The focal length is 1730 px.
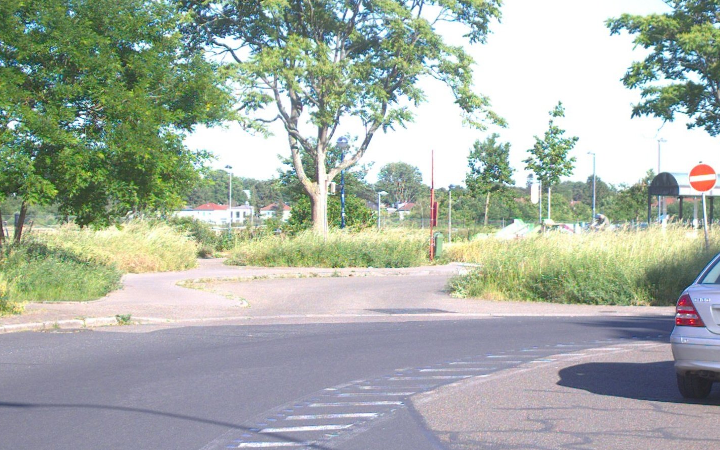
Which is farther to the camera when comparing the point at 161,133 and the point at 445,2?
the point at 445,2

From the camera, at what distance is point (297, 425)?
13050 mm

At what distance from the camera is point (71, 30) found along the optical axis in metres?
30.2

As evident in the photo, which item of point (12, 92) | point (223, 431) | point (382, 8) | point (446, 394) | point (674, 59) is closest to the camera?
point (223, 431)

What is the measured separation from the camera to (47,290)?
2961 cm

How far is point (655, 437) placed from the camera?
12802mm

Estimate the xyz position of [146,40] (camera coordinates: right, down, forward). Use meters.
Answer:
(-3.99, -3.42, 32.29)

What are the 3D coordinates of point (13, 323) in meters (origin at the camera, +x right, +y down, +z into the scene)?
(-4.76, 1.35, 23.80)

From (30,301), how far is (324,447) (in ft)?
49.0

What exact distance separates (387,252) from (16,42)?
73.1ft

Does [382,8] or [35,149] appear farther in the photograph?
[382,8]

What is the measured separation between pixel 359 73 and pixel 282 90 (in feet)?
7.52

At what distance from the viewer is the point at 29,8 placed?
99.7ft

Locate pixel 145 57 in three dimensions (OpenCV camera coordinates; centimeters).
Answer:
(-401, -311, 3228)

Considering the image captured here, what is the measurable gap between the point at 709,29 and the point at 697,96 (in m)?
4.91

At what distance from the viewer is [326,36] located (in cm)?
5799

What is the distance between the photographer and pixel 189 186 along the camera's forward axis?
32.8m

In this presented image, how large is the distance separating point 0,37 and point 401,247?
69.3 ft

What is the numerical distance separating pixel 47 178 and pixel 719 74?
41.1 m

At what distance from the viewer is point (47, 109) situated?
3023 centimetres

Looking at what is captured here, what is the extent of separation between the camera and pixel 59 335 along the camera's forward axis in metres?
22.1

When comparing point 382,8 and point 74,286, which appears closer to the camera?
point 74,286

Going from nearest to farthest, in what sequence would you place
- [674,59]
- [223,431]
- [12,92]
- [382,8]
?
[223,431] < [12,92] < [382,8] < [674,59]
